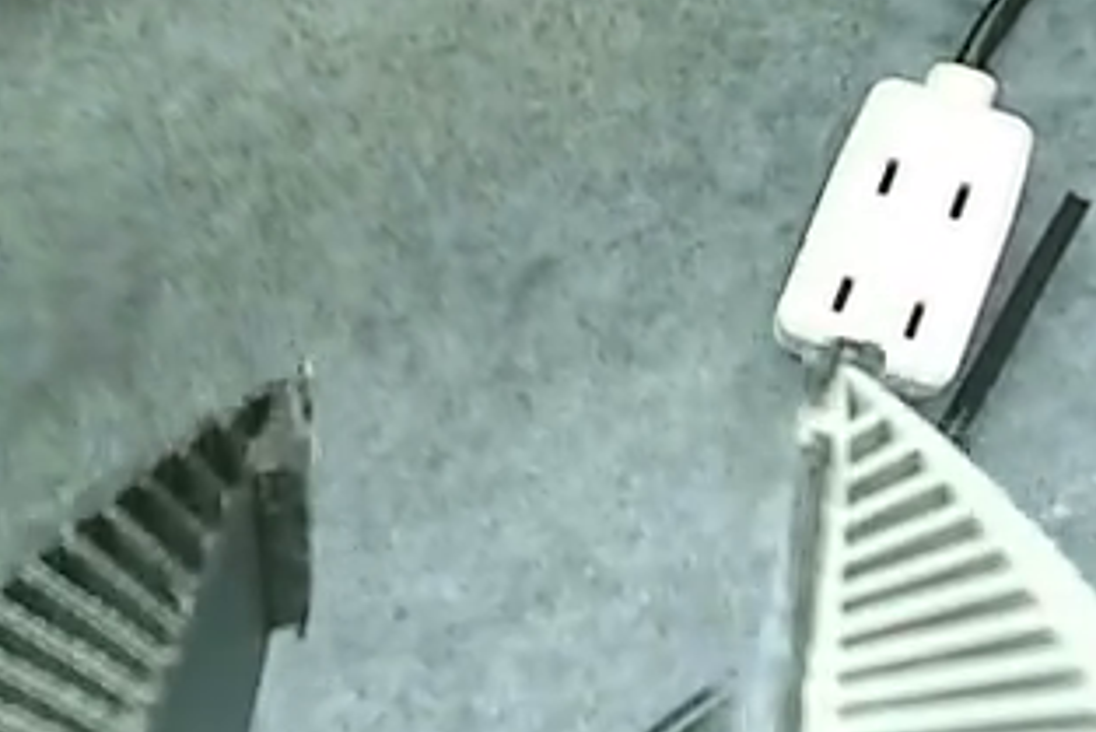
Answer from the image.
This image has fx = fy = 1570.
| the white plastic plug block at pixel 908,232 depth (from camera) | 10.3 inches |
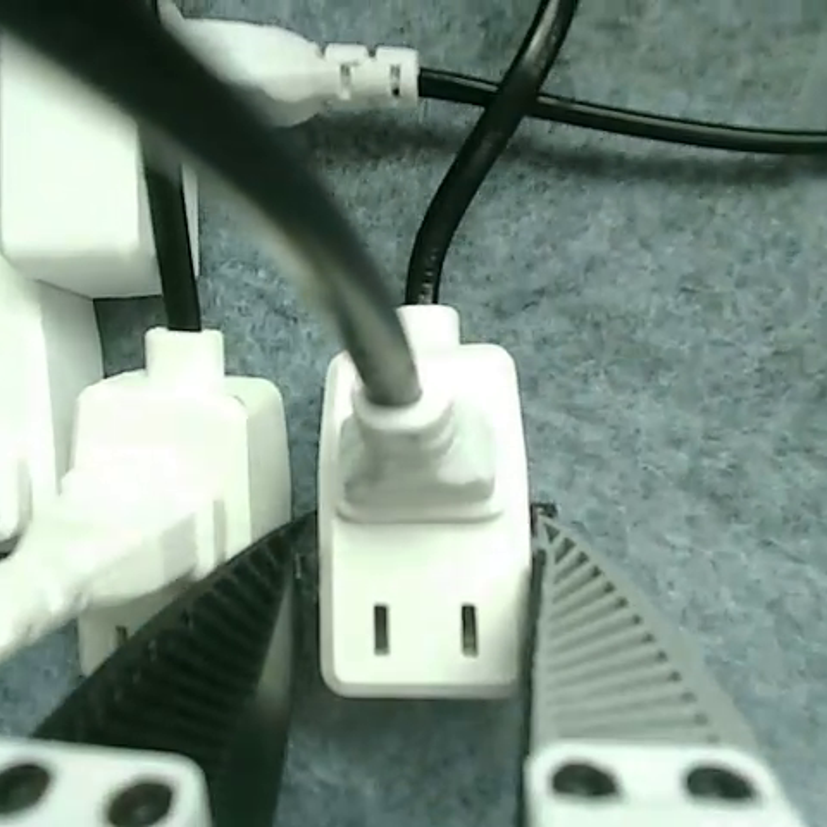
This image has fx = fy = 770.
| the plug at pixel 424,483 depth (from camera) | 3.7 inches |
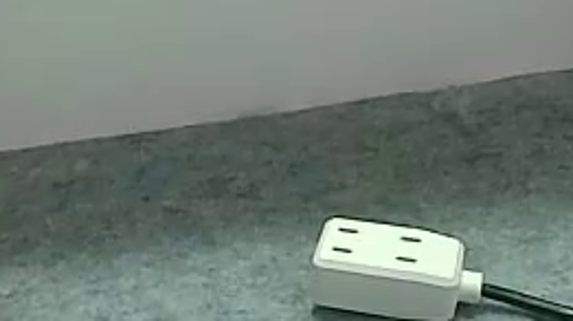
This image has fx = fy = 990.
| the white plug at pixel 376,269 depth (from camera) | 13.0 inches |
